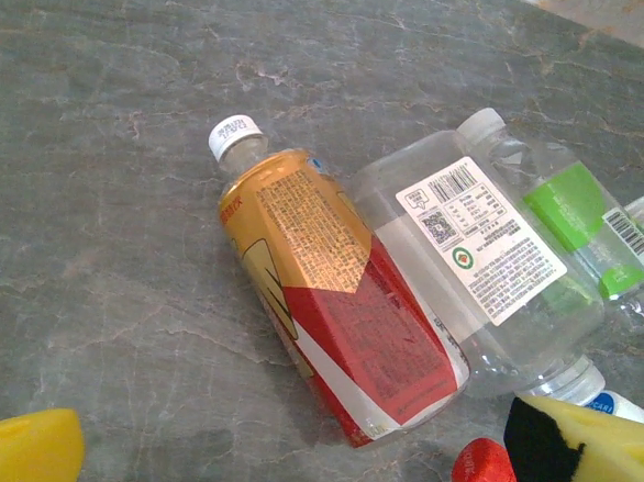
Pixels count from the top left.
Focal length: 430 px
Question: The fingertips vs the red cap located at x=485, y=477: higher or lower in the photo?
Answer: higher

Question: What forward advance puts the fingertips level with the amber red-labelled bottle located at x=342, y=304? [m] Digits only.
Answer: 0.093

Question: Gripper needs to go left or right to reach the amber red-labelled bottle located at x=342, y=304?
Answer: right

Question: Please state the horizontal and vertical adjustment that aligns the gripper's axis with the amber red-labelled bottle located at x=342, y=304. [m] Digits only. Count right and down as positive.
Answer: [0.022, 0.028]

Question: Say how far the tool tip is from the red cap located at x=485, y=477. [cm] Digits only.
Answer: 14.3

